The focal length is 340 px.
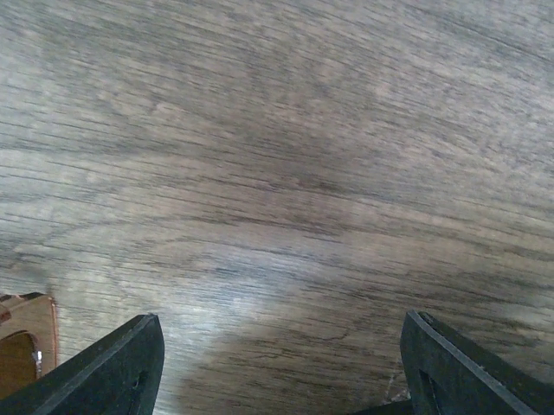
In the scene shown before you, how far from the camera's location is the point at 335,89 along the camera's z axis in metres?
0.118

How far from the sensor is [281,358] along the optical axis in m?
0.133

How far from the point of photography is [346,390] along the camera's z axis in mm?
137

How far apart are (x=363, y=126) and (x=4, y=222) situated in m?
0.132

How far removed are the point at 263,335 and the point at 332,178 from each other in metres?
0.066

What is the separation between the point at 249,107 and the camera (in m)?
0.118

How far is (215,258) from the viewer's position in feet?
0.411

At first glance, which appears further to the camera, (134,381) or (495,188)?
(495,188)

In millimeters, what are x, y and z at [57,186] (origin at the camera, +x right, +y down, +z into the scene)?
(-78, -8, 118)

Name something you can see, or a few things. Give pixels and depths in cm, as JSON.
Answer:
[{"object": "sunglasses", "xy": [19, 354], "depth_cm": 11.0}]

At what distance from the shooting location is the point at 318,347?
0.439 feet

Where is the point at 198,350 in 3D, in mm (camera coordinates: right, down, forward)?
(-32, 54, 131)

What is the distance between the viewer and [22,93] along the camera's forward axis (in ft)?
0.369

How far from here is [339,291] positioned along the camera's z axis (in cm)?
13.0

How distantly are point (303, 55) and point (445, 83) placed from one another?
0.170ft

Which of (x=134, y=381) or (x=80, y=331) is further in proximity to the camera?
(x=80, y=331)

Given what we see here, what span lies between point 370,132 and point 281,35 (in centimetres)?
4.5
